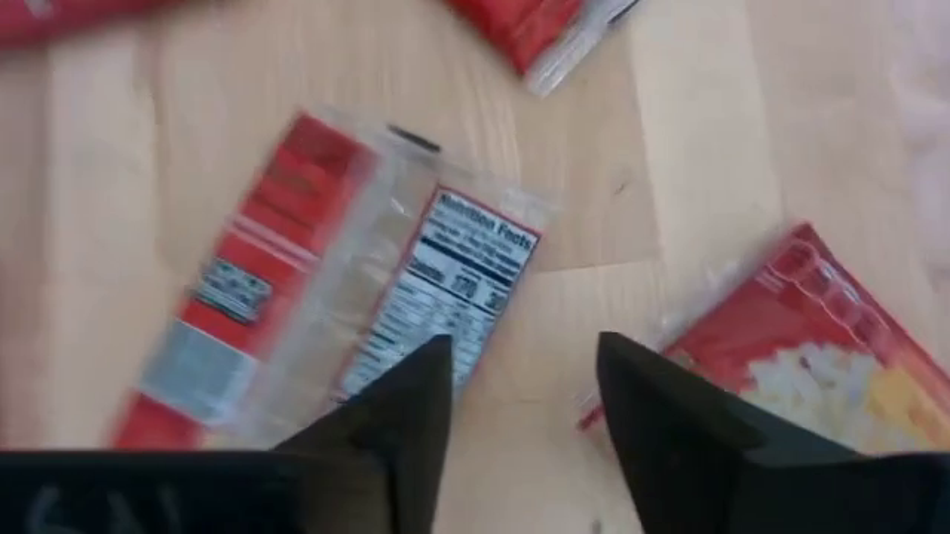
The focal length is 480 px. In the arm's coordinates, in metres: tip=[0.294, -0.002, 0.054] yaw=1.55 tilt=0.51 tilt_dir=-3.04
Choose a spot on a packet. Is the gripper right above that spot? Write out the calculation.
Packet: pixel (799, 346)
Going straight down, the gripper lands at: (518, 348)
Gap right in the image ≈ 0.092 m
Gap up in the image ≈ 0.002 m
Image right, in the arm's axes = (cos(yaw), sin(yaw)) = (cos(1.55), sin(1.55)) = (0.021, 1.000)
Image up, in the arm's axes = (-sin(yaw), cos(yaw)) = (-1.000, 0.021)
Move = gap right · image right + gap up · image up = 0.092 · (0.021, 1.000) + 0.002 · (-1.000, 0.021) = (0.000, 0.092) m
New position = tip + move = (0.294, -0.002) + (0.000, 0.092) = (0.294, 0.090) m
Length of the move = √(0.000² + 0.092²) = 0.092 m
Lined up (within 0.02 m)? 0.092 ≥ 0.02, so no
